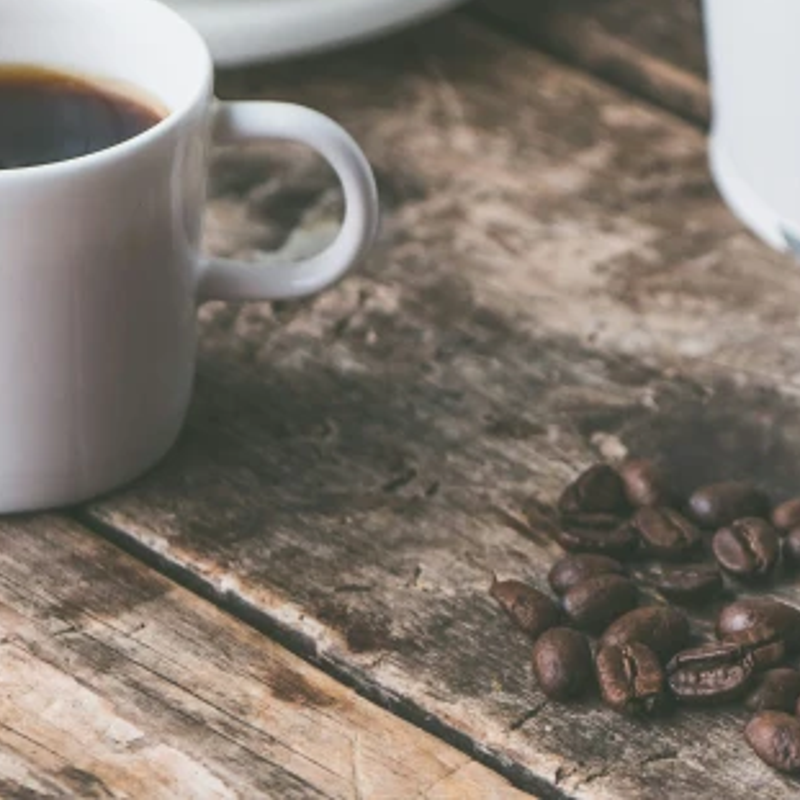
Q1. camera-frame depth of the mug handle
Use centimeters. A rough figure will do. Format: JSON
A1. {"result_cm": 60}

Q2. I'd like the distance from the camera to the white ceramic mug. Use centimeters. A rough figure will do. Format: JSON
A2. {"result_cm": 56}

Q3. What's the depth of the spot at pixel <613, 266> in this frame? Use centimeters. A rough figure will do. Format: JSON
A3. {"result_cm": 65}

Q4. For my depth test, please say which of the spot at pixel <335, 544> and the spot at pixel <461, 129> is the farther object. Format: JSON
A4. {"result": "spot at pixel <461, 129>"}

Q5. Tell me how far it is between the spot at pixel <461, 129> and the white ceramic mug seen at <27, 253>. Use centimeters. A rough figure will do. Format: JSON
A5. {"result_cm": 13}

